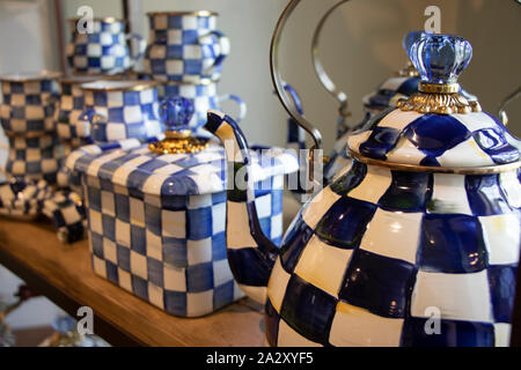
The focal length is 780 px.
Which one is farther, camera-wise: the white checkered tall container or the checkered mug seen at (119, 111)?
the checkered mug
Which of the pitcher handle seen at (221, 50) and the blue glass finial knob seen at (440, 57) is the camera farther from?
the pitcher handle
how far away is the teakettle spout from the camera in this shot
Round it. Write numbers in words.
fifty-nine centimetres
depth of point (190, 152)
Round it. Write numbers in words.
seventy-three centimetres
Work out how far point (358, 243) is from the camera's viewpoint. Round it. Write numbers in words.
forty-nine centimetres
